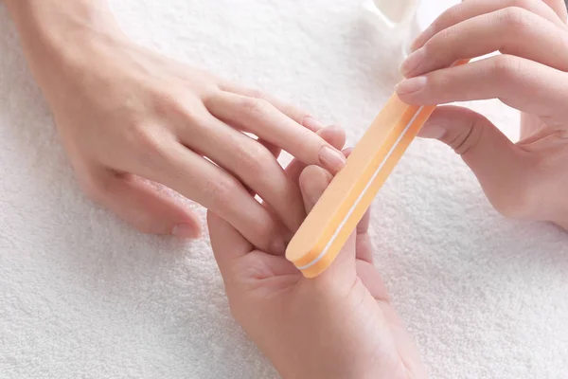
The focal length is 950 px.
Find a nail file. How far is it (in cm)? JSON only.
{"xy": [356, 187], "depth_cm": 31.7}
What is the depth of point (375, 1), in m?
0.44
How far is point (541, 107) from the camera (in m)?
0.34
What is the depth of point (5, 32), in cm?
41.4
